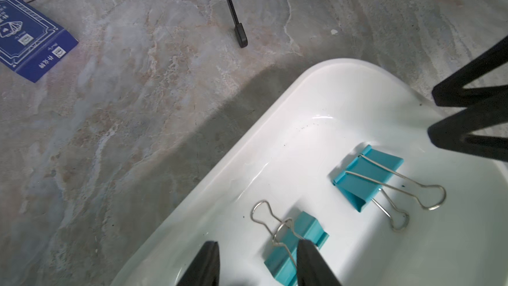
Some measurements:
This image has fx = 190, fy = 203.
Would the teal binder clip at (305, 228) come within reach after the fingertips travel 10 cm straight toward it?
Answer:
yes
Imagine someone sliding the box at (29, 42) over to the teal binder clip at (305, 228). Right or left, in the image?
Answer:
right
Approaching the box at (29, 42): gripper down or up in the image?
Answer:
up
